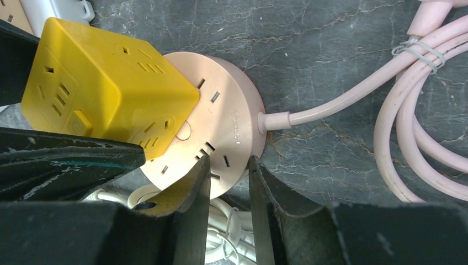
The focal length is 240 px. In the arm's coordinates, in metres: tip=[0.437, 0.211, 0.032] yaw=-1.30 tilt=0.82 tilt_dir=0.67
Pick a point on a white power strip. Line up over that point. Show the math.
White power strip: at (218, 133)
Going straight down, the gripper lands at: (230, 160)
Error right in the image ≈ -0.007 m
Error up in the image ≈ 0.016 m
Image right, in the arm's axes = (cos(yaw), sin(yaw)) = (cos(-1.30), sin(-1.30)) = (0.267, -0.964)
Image up, in the arm's axes = (-sin(yaw), cos(yaw)) = (0.964, 0.267)
Move = error right × image right + error up × image up = -0.007 × (0.267, -0.964) + 0.016 × (0.964, 0.267) = (0.014, 0.011) m
New position = tip + move = (0.437, 0.211) + (0.014, 0.011) = (0.451, 0.222) m
Distance to move = √(0.014² + 0.011²) = 0.018 m
Lined up to begin with (within 0.02 m)? 0.018 < 0.02, so yes
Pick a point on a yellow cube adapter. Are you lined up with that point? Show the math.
Yellow cube adapter: at (107, 92)
Going straight down, the gripper lands at: (230, 160)
Error right in the image ≈ -0.030 m
Error up in the image ≈ 0.041 m
Image right, in the arm's axes = (cos(yaw), sin(yaw)) = (cos(-1.30), sin(-1.30)) = (0.267, -0.964)
Image up, in the arm's axes = (-sin(yaw), cos(yaw)) = (0.964, 0.267)
Move = error right × image right + error up × image up = -0.030 × (0.267, -0.964) + 0.041 × (0.964, 0.267) = (0.032, 0.040) m
New position = tip + move = (0.437, 0.211) + (0.032, 0.040) = (0.469, 0.251) m
Distance to move = √(0.032² + 0.040²) = 0.051 m
Lined up (within 0.02 m)? 0.051 ≥ 0.02, so no
